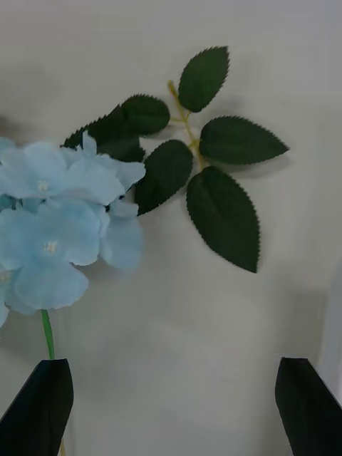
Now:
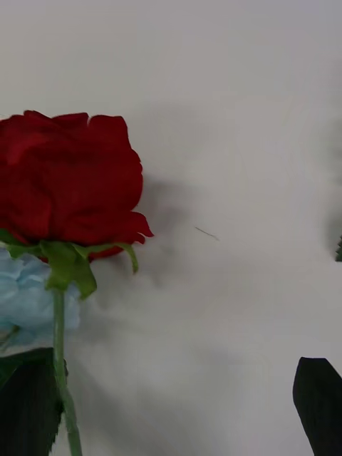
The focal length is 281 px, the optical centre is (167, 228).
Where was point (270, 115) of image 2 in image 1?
[96, 84]
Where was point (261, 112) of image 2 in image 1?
[91, 82]
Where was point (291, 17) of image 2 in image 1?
[123, 18]
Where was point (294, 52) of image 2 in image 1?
[119, 43]
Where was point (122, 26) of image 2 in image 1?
[11, 0]
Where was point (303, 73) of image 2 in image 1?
[122, 58]
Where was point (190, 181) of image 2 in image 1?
[36, 124]
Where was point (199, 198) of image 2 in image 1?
[39, 137]
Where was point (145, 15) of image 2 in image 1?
out of view
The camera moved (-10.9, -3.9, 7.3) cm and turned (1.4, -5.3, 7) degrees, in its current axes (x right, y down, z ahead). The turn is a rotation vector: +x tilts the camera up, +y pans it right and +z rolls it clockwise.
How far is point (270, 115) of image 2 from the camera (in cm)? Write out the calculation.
Same point in image 1: (96, 84)
Lens distortion: small
Corrected for the turn = (96, 84) rotated by (-1.4, 5.3, -7) degrees = (108, 103)
Disparity in x = 108 - 270 = -162 px
Pixels from centre = 108 - 167 = -59 px
Depth = (focal length * move right - pixels from centre * move ahead) / disparity = (281 * (-10.9) - (-59) * 7.3) / (-162) = (-3062.9 - (-430.7)) / (-162) = -2632.2 / (-162) = 16.2 cm
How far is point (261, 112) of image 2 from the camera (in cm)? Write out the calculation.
Same point in image 1: (91, 82)
Lens distortion: small
Corrected for the turn = (91, 82) rotated by (-1.4, 5.3, -7) degrees = (103, 102)
Disparity in x = 103 - 261 = -158 px
Pixels from centre = 103 - 167 = -64 px
Depth = (focal length * move right - pixels from centre * move ahead) / disparity = (281 * (-10.9) - (-64) * 7.3) / (-158) = (-3062.9 - (-467.2)) / (-158) = -2595.7 / (-158) = 16.4 cm
